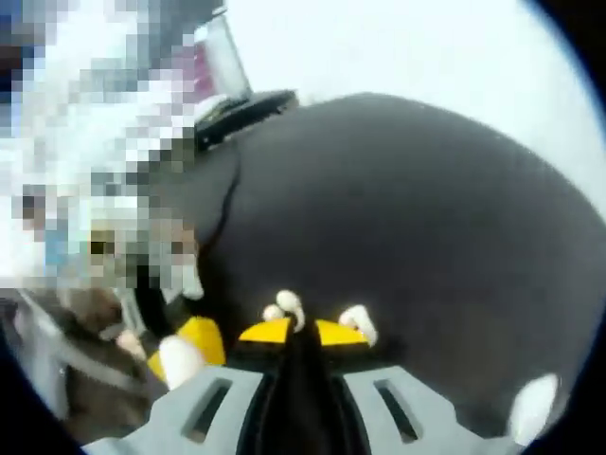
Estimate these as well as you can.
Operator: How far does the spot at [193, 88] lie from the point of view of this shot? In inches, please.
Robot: ~17.3 inches
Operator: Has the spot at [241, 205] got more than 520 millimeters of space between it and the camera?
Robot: Nope
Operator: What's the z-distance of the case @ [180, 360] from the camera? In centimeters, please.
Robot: ~7.2 centimeters
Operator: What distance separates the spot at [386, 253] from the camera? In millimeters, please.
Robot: ~142 millimeters
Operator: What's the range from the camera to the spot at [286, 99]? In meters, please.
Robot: ~1.051 meters
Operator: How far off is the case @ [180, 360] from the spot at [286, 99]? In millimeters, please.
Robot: ~1308 millimeters
